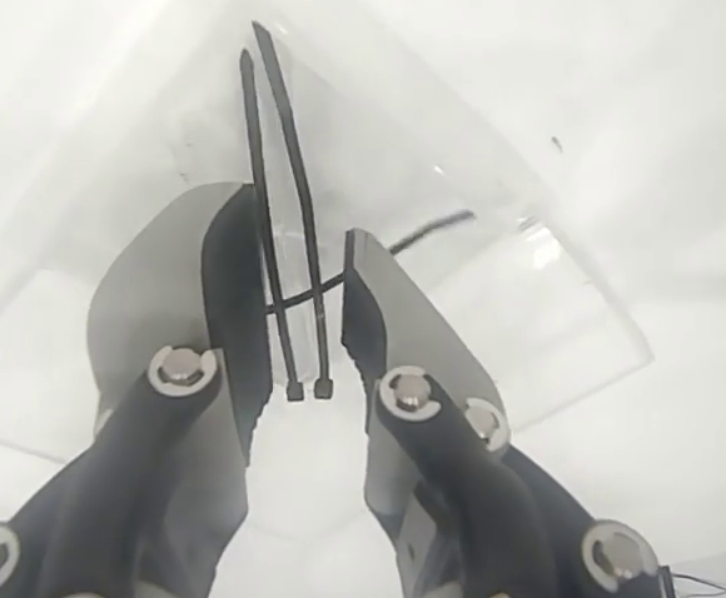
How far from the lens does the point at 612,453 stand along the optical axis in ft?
0.747

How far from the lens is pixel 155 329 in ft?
0.269

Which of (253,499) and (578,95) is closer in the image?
(578,95)

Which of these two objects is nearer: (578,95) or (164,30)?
(164,30)

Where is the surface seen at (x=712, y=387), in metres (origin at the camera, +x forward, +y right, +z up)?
(0.202, 0.113, -0.028)

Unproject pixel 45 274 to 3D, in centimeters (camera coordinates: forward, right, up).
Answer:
(13.1, -7.3, 0.5)

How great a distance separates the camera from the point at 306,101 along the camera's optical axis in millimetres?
109

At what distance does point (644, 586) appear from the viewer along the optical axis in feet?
0.249

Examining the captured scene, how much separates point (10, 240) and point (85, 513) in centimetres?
8.3

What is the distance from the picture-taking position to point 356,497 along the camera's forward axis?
0.750 feet

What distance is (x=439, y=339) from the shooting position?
0.101 metres

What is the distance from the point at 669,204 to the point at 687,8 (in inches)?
1.88

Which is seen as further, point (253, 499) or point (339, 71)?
point (253, 499)

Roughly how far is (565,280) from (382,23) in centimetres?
8.4

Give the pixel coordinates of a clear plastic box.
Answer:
[531,317]

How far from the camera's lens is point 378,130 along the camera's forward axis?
0.381 feet

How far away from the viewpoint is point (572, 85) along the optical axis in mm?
115

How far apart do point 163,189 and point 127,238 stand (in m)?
0.016
